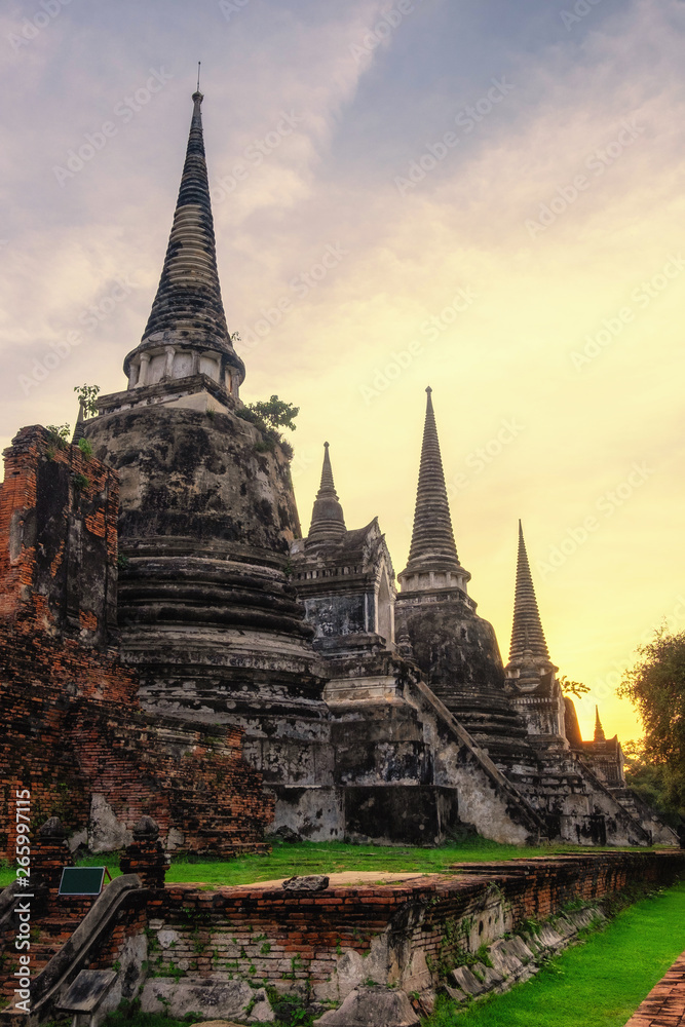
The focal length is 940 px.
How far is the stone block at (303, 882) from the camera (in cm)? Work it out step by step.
Edge pixels: (282, 883), (329, 883)
Real size ≈ 35.8 cm
Size in pixels = 329 - 282 = 47 px
Depth = focal length × real size / size in pixels = 940 × 35.8 / 47 = 716.0 cm
